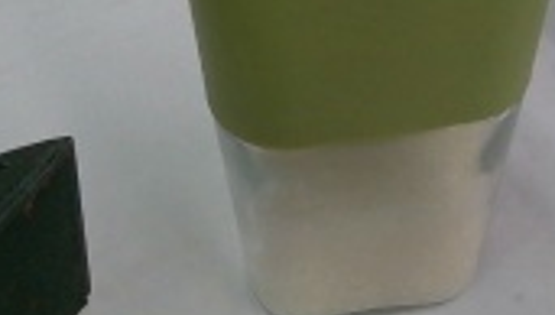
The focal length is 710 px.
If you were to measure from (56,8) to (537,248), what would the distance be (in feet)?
0.619

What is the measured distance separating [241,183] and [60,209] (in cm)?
5.2

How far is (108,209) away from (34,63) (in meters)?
0.072

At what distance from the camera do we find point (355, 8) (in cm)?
9.9

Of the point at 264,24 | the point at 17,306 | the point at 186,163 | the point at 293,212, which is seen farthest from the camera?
the point at 186,163

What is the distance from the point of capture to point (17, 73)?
246mm

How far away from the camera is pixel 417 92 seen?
114 millimetres

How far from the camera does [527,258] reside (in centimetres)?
18.5

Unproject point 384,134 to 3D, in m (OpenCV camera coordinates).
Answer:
(0.019, -0.004, 0.121)

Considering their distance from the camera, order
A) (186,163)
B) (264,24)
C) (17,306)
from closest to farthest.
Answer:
1. (17,306)
2. (264,24)
3. (186,163)

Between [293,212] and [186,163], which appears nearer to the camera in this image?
[293,212]

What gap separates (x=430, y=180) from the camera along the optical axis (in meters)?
0.134

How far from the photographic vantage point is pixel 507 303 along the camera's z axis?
0.177m

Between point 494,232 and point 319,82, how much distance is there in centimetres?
10.2

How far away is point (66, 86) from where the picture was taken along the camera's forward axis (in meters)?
0.241

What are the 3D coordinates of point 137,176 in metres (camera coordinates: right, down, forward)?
(-0.041, 0.005, 0.214)

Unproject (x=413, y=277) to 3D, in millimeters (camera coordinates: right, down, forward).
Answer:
(32, 28, 164)

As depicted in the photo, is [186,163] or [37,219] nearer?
[37,219]

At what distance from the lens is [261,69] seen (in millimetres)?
108

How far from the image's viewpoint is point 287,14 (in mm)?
99

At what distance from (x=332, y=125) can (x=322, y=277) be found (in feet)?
0.173

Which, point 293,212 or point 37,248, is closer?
point 37,248
